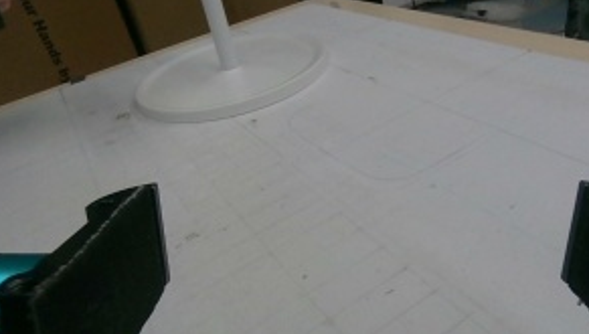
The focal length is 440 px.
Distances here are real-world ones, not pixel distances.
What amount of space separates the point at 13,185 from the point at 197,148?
0.527 ft

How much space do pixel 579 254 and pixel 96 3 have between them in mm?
2105

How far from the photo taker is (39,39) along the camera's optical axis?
1.874 m

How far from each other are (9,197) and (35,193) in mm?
23

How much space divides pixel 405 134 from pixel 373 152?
0.031 m

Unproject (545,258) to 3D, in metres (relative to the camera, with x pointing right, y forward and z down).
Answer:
(0.118, 0.199, 0.043)

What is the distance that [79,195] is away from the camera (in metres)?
0.343

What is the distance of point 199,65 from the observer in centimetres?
51.4

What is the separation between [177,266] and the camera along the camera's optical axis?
0.251 m

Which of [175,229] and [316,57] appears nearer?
[175,229]

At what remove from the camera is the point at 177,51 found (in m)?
0.620

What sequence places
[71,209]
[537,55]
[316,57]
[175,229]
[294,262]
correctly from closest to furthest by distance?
1. [294,262]
2. [175,229]
3. [71,209]
4. [537,55]
5. [316,57]

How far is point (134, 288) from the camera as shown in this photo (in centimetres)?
7.5

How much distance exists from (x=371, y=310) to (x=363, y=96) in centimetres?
22.8

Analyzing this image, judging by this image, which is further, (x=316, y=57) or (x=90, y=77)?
(x=90, y=77)

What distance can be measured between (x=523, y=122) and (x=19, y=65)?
2094 mm

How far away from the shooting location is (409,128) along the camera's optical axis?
1.058ft

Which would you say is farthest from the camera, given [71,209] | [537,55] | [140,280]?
[537,55]

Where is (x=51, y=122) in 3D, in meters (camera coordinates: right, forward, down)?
(-0.260, 0.487, -0.047)

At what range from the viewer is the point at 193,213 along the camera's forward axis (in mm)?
290

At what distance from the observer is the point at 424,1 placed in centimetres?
276.6

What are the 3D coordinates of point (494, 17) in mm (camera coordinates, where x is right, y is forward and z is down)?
(1139, 2466, -851)

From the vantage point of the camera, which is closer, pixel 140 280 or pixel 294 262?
pixel 140 280
